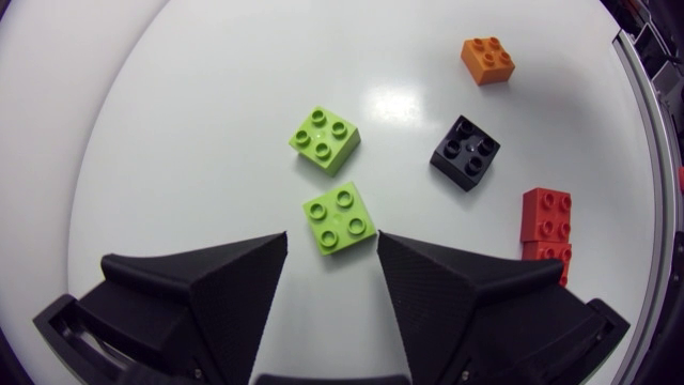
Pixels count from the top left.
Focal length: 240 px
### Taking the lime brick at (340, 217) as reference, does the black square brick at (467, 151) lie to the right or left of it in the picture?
right

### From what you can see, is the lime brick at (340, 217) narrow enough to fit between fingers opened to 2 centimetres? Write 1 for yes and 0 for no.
0

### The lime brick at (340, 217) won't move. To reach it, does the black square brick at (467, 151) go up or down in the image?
down

